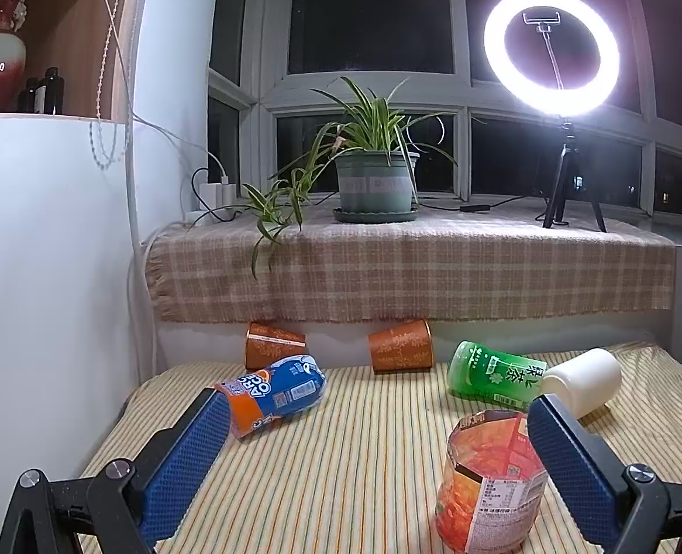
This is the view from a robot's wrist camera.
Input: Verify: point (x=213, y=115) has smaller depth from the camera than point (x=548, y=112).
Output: no
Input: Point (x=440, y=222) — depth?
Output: 22.6 inches
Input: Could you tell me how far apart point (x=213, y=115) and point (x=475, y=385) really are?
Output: 37.1 inches
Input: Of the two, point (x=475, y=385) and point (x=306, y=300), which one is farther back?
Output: point (x=306, y=300)
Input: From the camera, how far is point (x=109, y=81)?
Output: 15.7 inches
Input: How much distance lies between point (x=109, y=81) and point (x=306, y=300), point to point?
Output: 18.2 inches
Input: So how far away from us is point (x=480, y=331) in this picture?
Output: 20.2 inches
